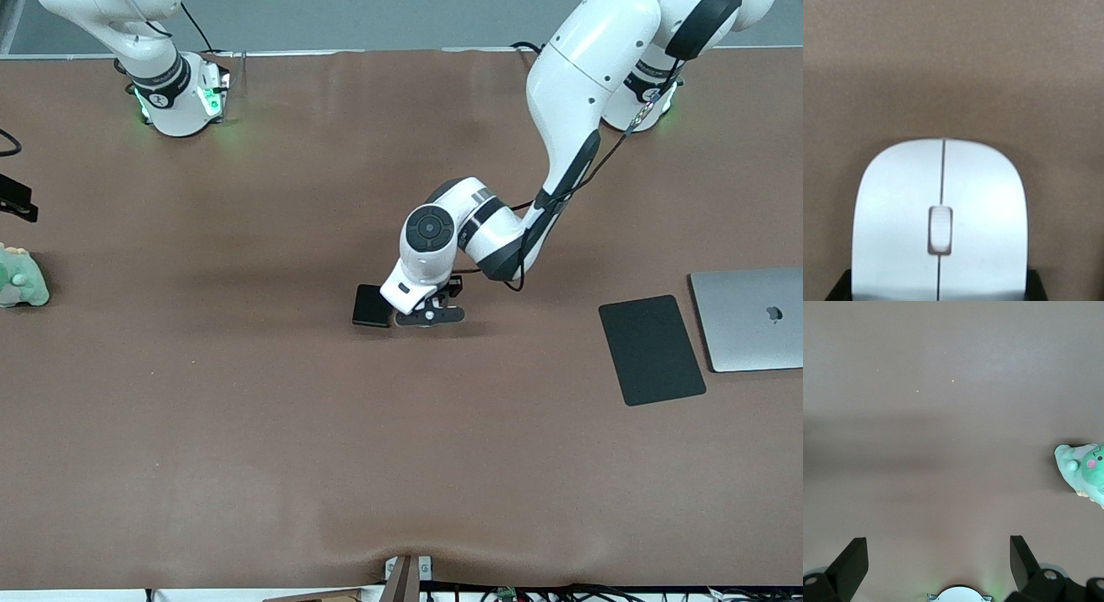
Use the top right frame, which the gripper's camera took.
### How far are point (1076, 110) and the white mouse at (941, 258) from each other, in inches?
About 2.6 inches.

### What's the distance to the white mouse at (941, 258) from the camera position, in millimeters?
The camera is 127 millimeters from the white mouse at (941, 258).

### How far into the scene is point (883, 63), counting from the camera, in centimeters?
13.7 centimeters from the camera.

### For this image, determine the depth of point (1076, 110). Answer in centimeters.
Looks like 13.8 centimeters.

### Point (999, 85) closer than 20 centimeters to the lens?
yep

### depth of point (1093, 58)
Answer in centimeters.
It's about 13.4 centimeters away.

